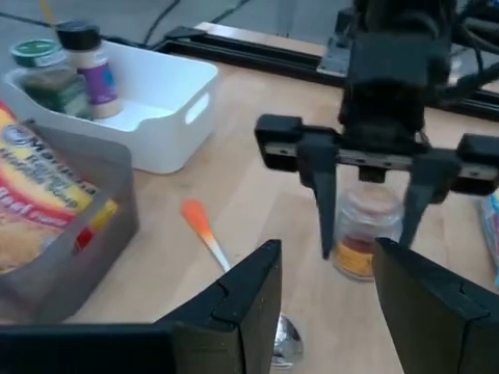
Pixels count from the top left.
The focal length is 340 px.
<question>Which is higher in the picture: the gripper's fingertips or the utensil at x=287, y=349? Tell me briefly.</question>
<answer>The gripper's fingertips are higher in the picture.</answer>
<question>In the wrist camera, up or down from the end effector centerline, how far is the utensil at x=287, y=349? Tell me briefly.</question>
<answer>Shift 14.1 centimeters down to line up.</answer>
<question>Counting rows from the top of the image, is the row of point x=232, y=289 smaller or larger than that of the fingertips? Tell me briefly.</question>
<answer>The row number is larger for point x=232, y=289.</answer>
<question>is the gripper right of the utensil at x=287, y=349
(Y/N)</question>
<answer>Y</answer>
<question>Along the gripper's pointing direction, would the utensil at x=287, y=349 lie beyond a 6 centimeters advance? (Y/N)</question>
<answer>Y</answer>
